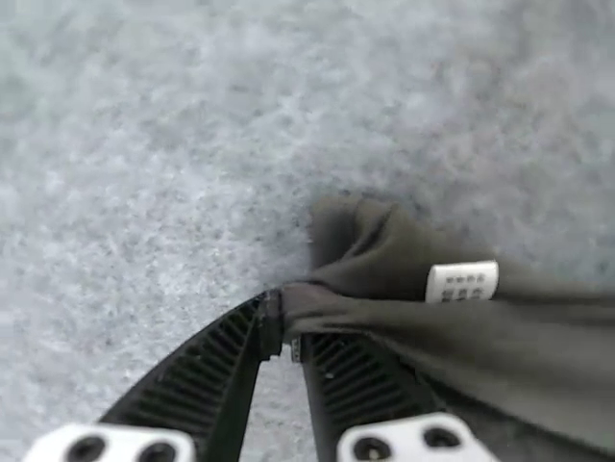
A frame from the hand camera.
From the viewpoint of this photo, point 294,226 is 0.109 m away.
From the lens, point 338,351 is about 0.099 m away.
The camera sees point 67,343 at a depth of 0.124 m.
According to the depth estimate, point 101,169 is 0.102 m from the camera.
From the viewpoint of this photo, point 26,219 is 0.107 m away.
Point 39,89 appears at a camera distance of 0.094 m.
